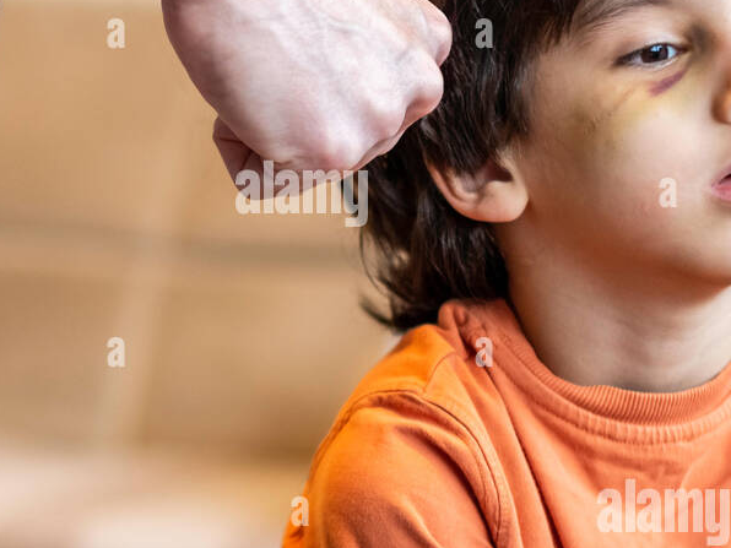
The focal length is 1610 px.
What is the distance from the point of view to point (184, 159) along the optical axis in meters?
3.12

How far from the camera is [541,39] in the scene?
0.92 metres

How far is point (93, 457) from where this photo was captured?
2935mm

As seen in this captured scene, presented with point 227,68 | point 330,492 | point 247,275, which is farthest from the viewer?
point 247,275

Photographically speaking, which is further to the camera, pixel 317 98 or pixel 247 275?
pixel 247 275

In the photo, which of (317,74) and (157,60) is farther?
(157,60)

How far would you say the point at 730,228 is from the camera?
0.87 m

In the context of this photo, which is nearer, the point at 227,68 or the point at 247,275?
the point at 227,68

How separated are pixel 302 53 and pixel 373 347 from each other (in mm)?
2122

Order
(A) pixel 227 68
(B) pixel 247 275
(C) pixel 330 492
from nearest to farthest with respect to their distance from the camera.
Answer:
1. (A) pixel 227 68
2. (C) pixel 330 492
3. (B) pixel 247 275

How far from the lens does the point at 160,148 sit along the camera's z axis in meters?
3.12

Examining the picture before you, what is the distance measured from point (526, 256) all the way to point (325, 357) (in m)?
1.85

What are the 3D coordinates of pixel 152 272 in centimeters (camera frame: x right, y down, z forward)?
(-40, 0, 304)

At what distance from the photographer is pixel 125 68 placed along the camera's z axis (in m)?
3.12

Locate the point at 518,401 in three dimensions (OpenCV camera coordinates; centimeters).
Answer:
(9, 7, 92)

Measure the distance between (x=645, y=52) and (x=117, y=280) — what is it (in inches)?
87.8

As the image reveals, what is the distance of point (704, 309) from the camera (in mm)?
935

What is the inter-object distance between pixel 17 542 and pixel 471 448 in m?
1.73

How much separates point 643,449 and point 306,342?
1919 mm

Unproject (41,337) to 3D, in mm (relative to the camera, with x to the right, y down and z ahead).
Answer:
(-605, 119, 2974)

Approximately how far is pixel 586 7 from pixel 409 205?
185mm

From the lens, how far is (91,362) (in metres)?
2.97

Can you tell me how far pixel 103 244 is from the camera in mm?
3079
